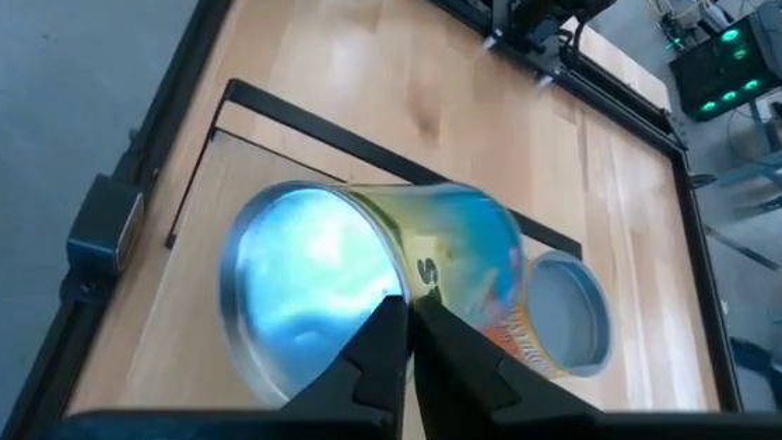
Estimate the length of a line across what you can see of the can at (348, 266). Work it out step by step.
Actual size ~ 9.5 cm
Opposite edges: (222, 316), (502, 207)
Size in the image = sqrt((502 - 222)**2 + (316 - 207)**2) = 300 px
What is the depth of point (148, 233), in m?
0.317
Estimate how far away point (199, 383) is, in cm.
16.4
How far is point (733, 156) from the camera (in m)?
3.399
